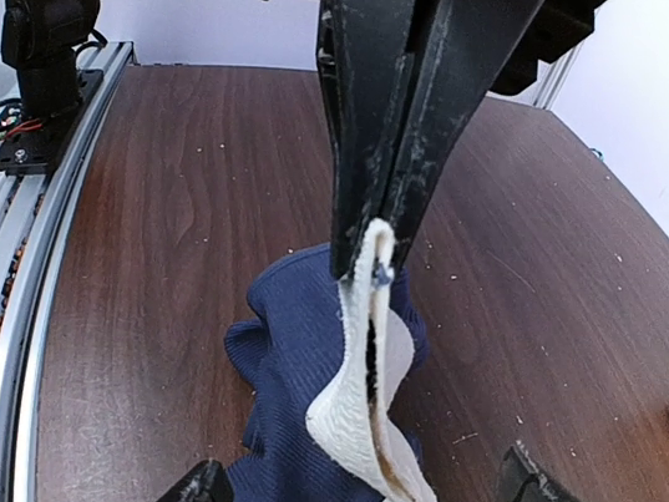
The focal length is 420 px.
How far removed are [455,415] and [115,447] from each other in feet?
0.638

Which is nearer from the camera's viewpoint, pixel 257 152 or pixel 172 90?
pixel 257 152

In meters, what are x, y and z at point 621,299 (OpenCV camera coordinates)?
(0.280, 0.047, 0.346)

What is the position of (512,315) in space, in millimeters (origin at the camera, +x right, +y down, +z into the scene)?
(136, 50, 302)

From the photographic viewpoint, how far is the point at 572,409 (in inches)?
9.89

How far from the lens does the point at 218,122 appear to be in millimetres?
403

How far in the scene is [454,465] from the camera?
0.212 m

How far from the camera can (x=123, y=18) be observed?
1.605 feet

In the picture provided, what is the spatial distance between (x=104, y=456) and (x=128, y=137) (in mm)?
289

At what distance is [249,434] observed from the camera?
7.89 inches

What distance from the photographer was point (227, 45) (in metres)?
0.555

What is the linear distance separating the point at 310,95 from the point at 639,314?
439 millimetres

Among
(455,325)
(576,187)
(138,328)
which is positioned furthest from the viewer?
(576,187)

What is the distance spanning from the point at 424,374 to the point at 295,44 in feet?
1.680

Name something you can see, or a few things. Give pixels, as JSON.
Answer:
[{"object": "navy underwear", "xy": [287, 462]}]

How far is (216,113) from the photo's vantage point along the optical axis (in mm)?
415

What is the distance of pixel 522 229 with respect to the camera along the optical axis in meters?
0.386

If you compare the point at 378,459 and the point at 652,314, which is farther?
the point at 652,314
